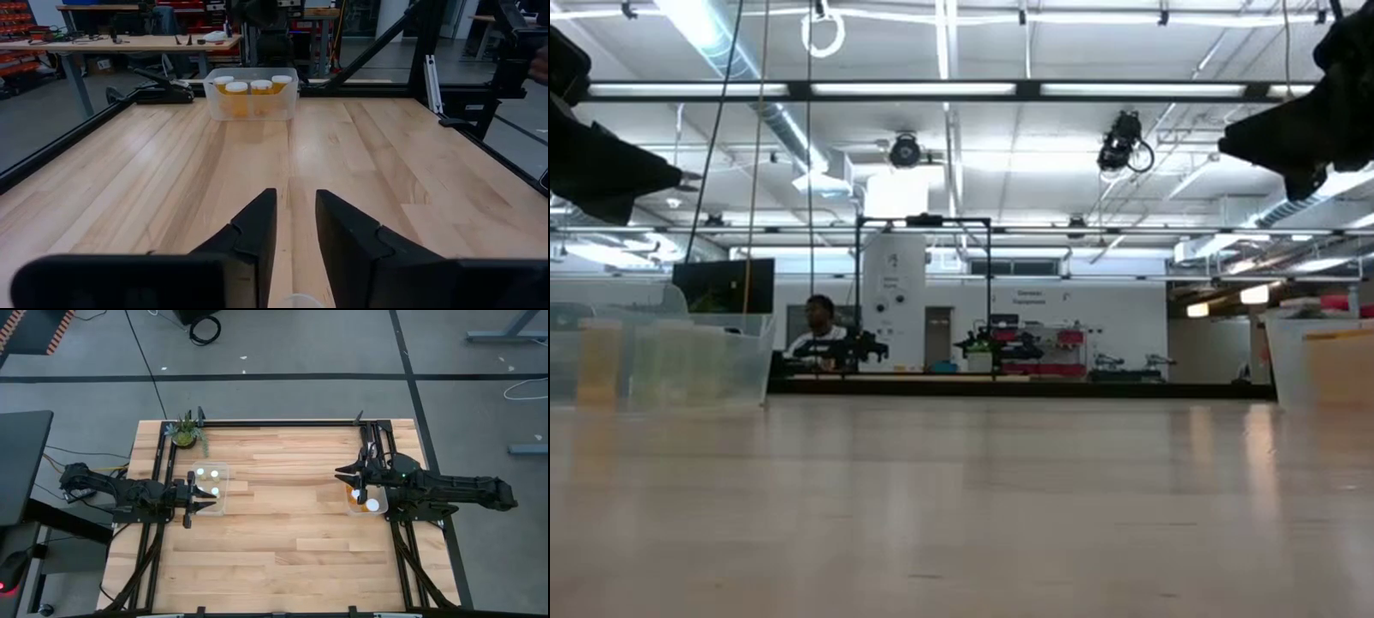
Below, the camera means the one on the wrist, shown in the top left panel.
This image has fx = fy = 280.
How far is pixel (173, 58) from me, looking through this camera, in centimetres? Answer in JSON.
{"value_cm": 299.8}
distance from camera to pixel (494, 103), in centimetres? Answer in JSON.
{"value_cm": 70.3}
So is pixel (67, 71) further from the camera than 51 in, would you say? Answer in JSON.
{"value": true}
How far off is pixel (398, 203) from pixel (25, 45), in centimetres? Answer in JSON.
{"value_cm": 298.6}
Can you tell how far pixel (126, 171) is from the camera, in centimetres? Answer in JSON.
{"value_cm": 42.2}
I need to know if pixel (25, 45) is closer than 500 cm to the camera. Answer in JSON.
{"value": true}
